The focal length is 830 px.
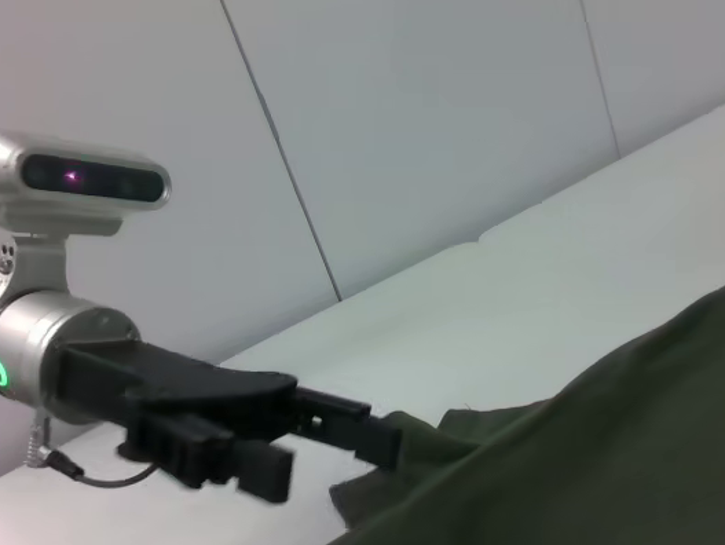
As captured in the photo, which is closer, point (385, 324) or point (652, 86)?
point (385, 324)

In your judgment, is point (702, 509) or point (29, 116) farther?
point (29, 116)

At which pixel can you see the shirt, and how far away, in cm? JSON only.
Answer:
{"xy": [643, 472], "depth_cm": 44.2}

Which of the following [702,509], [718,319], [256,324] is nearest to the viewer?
[702,509]

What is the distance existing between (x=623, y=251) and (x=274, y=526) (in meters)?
0.390

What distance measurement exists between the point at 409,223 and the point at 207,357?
26.0cm

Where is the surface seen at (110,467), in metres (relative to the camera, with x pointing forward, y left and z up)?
(0.715, 0.213, -0.165)

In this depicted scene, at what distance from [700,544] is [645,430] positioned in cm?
9.3

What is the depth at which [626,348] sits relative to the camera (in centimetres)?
54.8

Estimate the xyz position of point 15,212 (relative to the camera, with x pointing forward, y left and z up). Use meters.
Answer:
(0.416, 0.170, 0.030)

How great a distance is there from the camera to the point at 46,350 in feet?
1.292

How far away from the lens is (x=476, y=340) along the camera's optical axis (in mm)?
677

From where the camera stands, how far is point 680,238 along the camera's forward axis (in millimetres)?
711

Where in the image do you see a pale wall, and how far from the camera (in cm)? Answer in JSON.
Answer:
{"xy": [478, 99], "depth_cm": 91.2}

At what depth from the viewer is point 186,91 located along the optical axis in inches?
31.54

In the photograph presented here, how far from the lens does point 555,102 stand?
946mm

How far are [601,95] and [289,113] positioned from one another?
14.73 inches

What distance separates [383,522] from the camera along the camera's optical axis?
1.528 feet

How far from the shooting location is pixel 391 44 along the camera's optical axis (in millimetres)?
863
